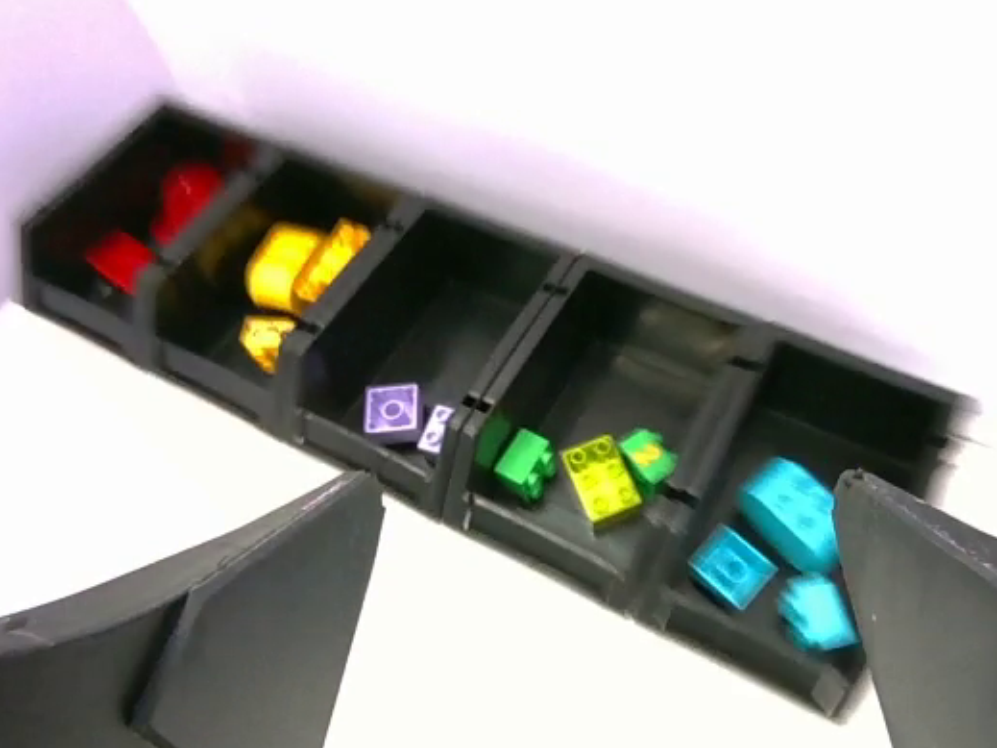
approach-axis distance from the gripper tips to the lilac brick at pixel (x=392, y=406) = 22.1 centimetres
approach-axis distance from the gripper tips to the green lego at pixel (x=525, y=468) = 17.1 centimetres
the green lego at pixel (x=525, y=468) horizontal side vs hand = left
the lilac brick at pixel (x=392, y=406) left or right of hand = left
